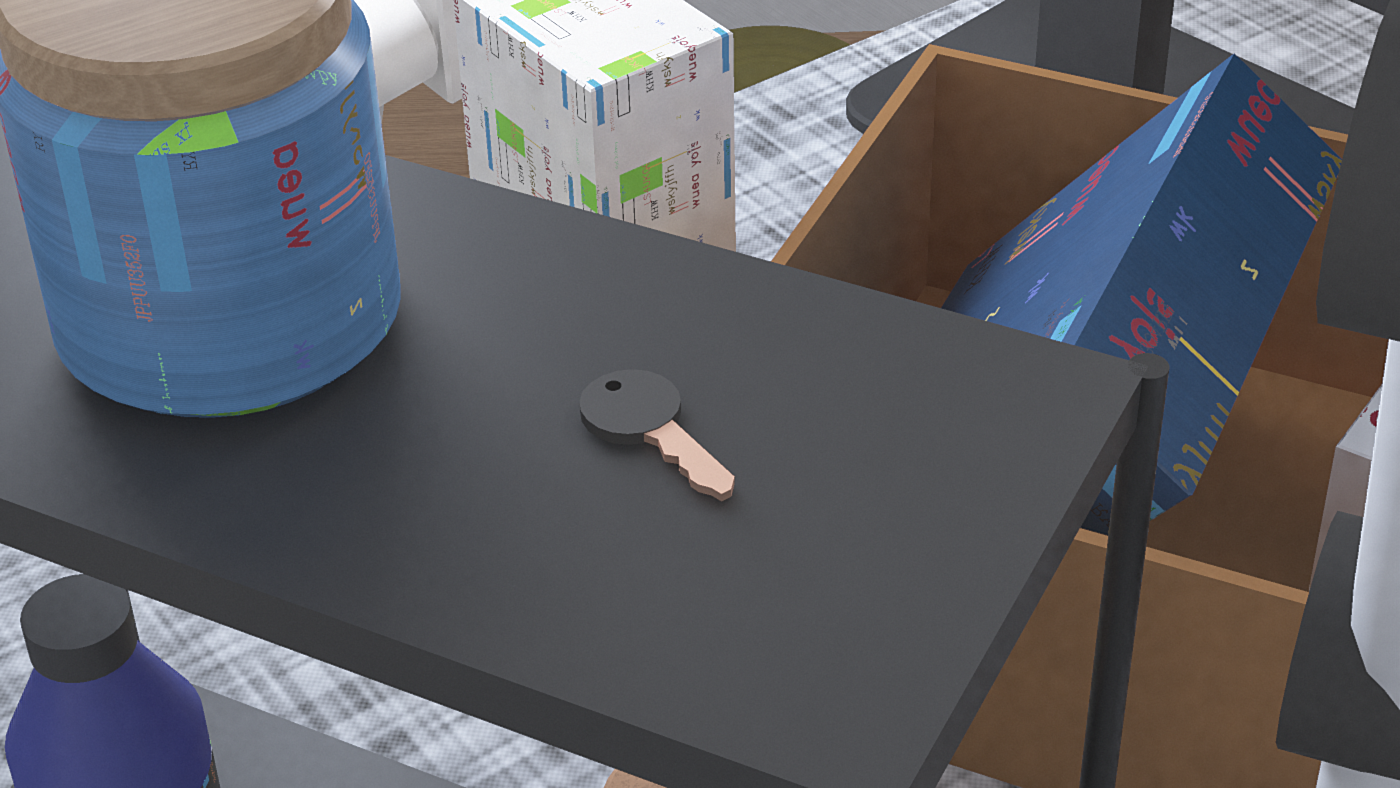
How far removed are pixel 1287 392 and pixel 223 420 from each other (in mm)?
551

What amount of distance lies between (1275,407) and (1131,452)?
414 millimetres

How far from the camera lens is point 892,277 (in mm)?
1018

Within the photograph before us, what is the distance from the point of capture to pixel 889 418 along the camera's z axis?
58.2 centimetres

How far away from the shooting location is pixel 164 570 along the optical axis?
553 mm

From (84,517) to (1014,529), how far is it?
211 millimetres

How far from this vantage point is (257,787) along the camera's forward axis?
0.836 m

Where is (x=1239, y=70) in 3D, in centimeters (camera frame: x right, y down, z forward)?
(19.8, -11.9, 90.5)

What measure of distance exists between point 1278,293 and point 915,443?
0.319 meters

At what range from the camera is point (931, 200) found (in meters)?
1.041

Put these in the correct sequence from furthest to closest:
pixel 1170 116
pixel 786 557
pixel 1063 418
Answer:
1. pixel 1170 116
2. pixel 1063 418
3. pixel 786 557

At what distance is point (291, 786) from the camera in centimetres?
83.6

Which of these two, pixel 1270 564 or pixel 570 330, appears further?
pixel 1270 564

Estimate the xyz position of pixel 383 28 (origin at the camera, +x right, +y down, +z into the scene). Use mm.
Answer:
(-136, -157, 1055)

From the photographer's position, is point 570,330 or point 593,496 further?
point 570,330

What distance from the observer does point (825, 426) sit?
1.903 feet

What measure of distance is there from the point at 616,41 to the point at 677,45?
0.89 inches

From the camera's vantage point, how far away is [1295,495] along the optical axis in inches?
37.78

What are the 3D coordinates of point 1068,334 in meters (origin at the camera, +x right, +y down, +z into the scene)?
(0.119, -0.019, 0.793)

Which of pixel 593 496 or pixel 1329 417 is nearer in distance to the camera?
pixel 593 496

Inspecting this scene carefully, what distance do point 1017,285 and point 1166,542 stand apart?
0.118 m

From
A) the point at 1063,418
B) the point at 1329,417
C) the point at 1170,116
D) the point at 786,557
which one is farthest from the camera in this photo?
the point at 1329,417

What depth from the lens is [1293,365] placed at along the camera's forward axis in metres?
1.012
